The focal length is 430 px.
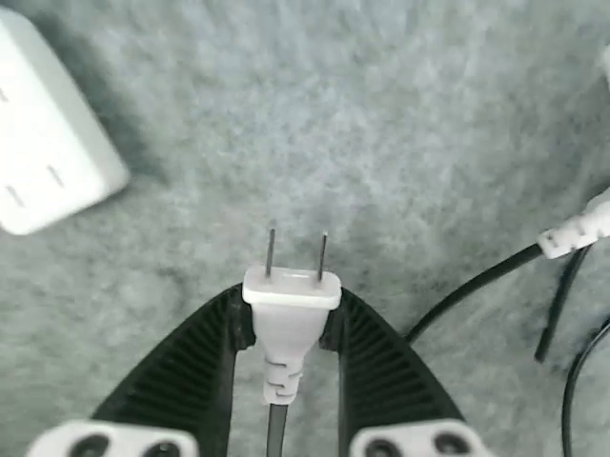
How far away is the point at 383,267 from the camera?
143 millimetres

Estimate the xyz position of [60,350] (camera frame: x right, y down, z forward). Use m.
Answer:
(-0.087, 0.042, 0.149)

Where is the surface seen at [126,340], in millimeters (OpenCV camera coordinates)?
(-64, 38, 148)

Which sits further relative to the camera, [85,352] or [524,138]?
[85,352]

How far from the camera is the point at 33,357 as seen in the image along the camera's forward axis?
149 millimetres

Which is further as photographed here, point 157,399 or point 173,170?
point 173,170

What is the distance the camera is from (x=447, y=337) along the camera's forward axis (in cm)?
15.5

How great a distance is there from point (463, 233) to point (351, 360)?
0.209 ft

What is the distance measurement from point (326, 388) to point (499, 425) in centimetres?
7.3

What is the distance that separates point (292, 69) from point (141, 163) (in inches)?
2.03

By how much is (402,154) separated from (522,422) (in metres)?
0.122

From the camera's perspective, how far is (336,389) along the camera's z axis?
6.33 inches

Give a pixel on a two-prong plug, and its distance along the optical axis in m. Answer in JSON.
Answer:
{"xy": [288, 319], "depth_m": 0.115}

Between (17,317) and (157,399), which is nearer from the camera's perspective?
(157,399)

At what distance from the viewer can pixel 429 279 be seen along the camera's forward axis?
0.478 feet

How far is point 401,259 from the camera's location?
142 mm

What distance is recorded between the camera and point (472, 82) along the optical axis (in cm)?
12.2

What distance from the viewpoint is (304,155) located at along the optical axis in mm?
128
